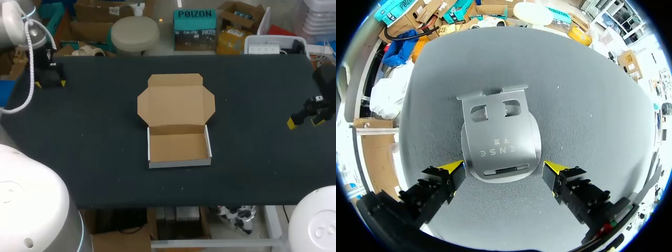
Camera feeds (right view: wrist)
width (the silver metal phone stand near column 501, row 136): 8.3 centimetres
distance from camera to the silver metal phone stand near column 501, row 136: 9.6 centimetres
